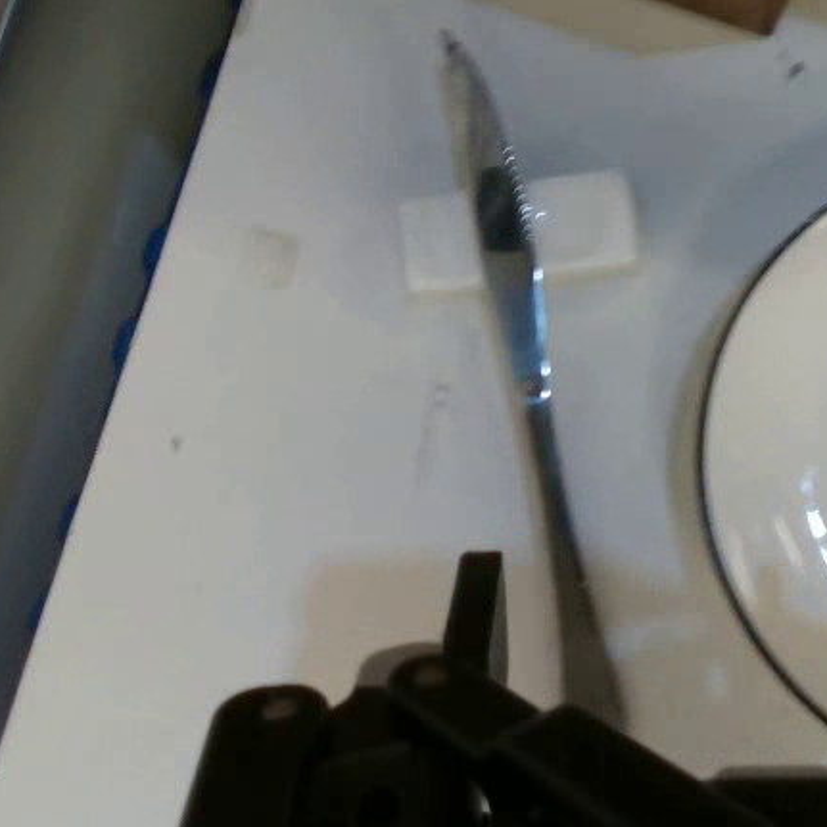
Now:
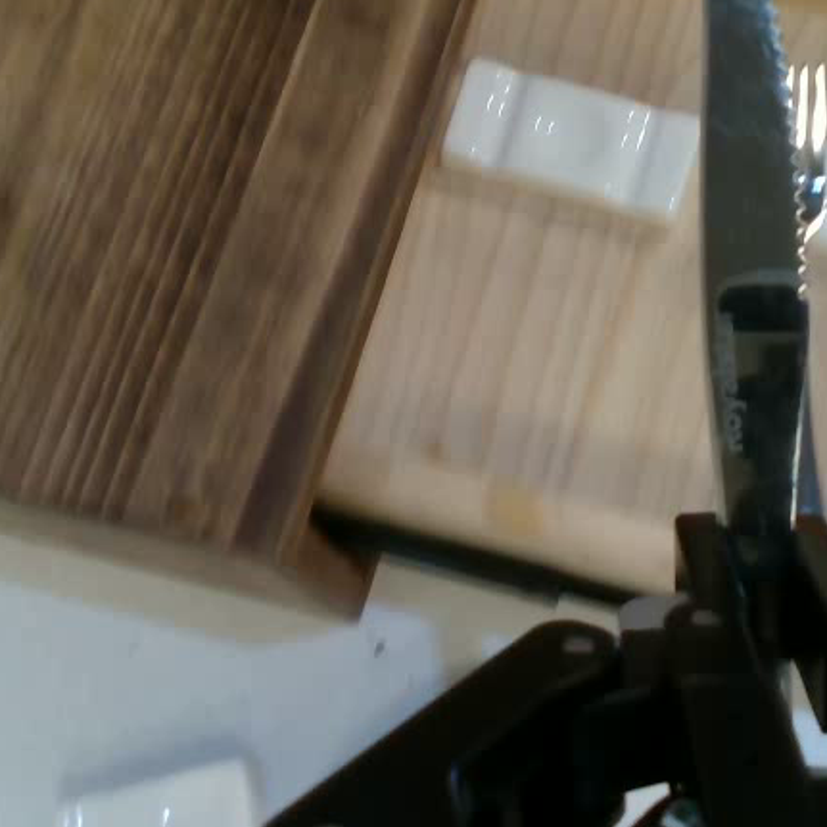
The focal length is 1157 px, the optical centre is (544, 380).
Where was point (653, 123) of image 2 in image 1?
out of view
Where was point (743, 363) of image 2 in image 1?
moved
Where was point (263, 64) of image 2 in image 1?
out of view
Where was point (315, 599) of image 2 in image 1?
out of view
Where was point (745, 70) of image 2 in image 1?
moved
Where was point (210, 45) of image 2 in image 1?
out of view
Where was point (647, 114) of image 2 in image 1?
out of view
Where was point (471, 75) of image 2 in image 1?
out of view
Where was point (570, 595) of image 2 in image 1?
out of view
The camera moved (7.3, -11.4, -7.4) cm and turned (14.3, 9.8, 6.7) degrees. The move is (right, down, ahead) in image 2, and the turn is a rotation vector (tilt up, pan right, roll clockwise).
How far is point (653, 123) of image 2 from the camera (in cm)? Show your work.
Same point in image 1: out of view, so can't triangulate
Depth by eye ≈ 48.2 cm
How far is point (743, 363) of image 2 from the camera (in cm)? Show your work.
Same point in image 1: it moved, so can't triangulate
Depth by eye ≈ 16.5 cm
